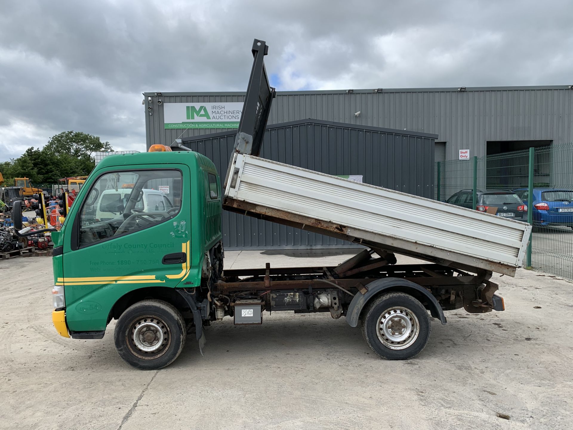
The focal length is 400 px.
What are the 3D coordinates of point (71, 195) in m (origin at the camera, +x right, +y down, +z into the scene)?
(-8.07, -0.72, 15.18)

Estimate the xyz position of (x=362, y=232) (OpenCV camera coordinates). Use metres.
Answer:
(0.82, 0.19, 4.37)

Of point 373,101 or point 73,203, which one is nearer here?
point 73,203

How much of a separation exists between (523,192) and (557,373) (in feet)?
21.0

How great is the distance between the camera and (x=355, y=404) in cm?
365

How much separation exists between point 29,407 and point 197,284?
1.86m

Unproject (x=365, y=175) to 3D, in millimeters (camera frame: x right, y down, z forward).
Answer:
(2462, -1243, 12609)

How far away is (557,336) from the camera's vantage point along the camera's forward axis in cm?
527

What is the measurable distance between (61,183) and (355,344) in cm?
3685

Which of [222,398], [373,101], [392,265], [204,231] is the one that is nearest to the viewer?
[222,398]

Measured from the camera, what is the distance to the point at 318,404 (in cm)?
367

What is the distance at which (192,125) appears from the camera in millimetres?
18125

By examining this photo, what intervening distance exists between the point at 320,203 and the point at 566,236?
7206 millimetres

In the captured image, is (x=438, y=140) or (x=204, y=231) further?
(x=438, y=140)

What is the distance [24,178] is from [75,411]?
47.9 metres

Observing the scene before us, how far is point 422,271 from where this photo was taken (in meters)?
5.79

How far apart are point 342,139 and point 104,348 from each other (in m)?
9.23

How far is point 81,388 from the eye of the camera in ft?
13.6

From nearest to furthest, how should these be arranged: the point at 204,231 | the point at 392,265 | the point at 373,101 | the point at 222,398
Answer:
the point at 222,398
the point at 204,231
the point at 392,265
the point at 373,101

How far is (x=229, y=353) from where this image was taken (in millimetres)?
4984

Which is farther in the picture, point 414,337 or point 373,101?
point 373,101

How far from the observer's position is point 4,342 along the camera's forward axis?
5.52 metres

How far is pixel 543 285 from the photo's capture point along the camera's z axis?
8.02m
